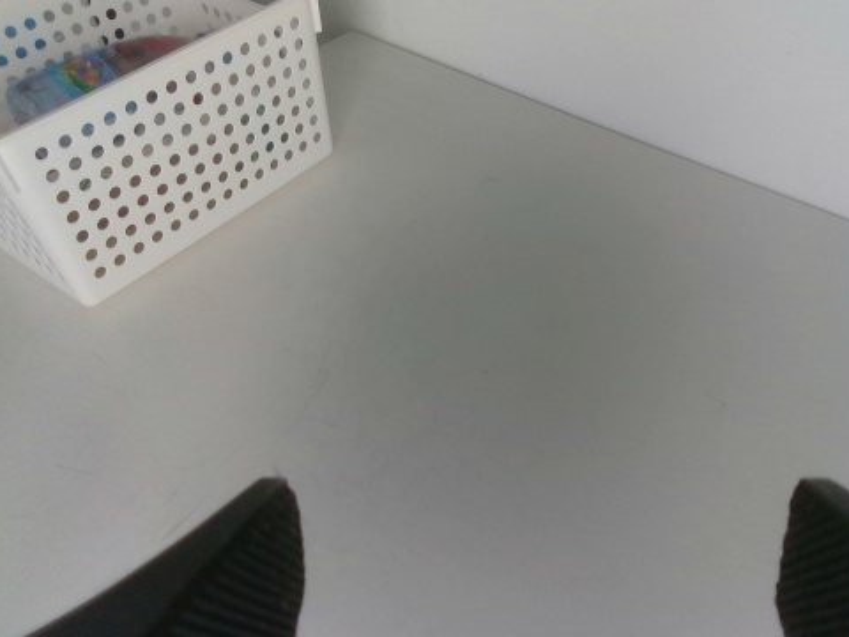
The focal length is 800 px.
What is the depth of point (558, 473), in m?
0.443
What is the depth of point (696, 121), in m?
0.627
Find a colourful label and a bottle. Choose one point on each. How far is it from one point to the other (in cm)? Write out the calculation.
Colourful label: at (84, 73), depth: about 55.9 cm
Bottle: at (48, 89), depth: about 54.7 cm
Difference across the image: about 2.3 cm
Depth difference = 55.9 - 54.7 = 1.2 cm
Distance = sqrt(difference across the image^2 + depth difference^2) = sqrt(2.3^2 + 1.2^2) = 2.6 cm
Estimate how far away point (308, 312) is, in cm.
54.2
